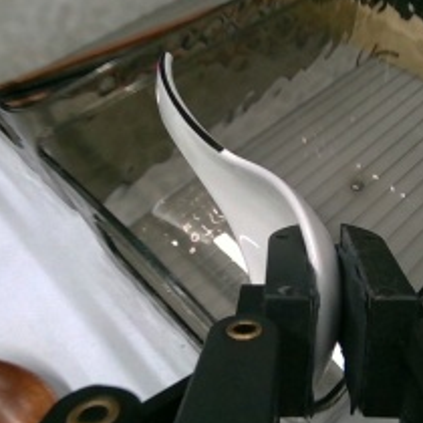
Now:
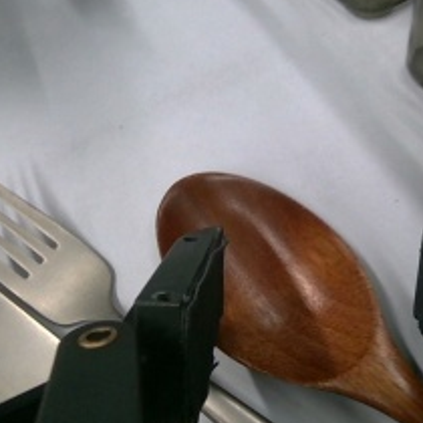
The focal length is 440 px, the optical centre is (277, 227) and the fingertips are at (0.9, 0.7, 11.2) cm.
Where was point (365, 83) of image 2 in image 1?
[79, 262]
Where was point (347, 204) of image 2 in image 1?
[62, 353]
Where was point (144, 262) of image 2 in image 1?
out of view
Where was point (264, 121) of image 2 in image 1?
[9, 302]
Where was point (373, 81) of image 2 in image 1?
[84, 260]
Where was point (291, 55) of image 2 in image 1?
[30, 247]
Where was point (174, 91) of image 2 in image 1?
out of view
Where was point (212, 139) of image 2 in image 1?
out of view
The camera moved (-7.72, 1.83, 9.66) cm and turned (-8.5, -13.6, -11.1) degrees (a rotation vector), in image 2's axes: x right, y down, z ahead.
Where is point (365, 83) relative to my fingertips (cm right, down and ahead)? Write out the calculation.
Same point in image 1: (79, 262)
Lens distortion: small
Without the rotation = (79, 262) rotated by (8.5, 13.6, 11.1) degrees = (197, 170)
Shift in x = 197 − 365 = -168 px
Pixels from centre = 197 − 277 = -80 px
Depth = (focal length × move right − pixels from centre × move ahead) ÷ shift = (440 × (-7.72) − (-80) × 9.66) ÷ (-168) = (-3396.8 − (-772.8)) ÷ (-168) = -2624 ÷ (-168) = 15.6 cm
Right of the camera = (x − centre x) × depth ÷ focal length = (365 − 277) × 15.6 ÷ 440 = 3.1 cm
Down from the camera = (y − centre y) × depth ÷ focal length = (83 − 227) × 15.6 ÷ 440 = -5.1 cm
Offset = (right, down, depth) − fingertips = (3.1, -5.1, 15.6) − (0.9, 0.7, 11.2) = (2.2, -5.8, 4.4) cm
Is that point where the fingertips would close? no
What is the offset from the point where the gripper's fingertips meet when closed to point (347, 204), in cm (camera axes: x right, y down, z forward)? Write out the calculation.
Same point in image 1: (62, 353)
Lens distortion: small
Without the rotation = (62, 353) rotated by (8.5, 13.6, 11.1) degrees = (171, 248)
Shift in x = 171 − 347 = -176 px
Pixels from centre = 171 − 277 = -106 px
Depth = (focal length × move right − pixels from centre × move ahead) ÷ shift = (440 × (-7.72) − (-106) × 9.66) ÷ (-176) = (-3396.8 − (-1023.96)) ÷ (-176) = -2372.84 ÷ (-176) = 13.5 cm
Right of the camera = (x − centre x) × depth ÷ focal length = (347 − 277) × 13.5 ÷ 440 = 2.1 cm
Down from the camera = (y − centre y) × depth ÷ focal length = (204 − 227) × 13.5 ÷ 440 = -0.7 cm
Offset = (right, down, depth) − fingertips = (2.1, -0.7, 13.5) − (0.9, 0.7, 11.2) = (1.2, -1.4, 2.3) cm
Is that point where the fingertips would close? no
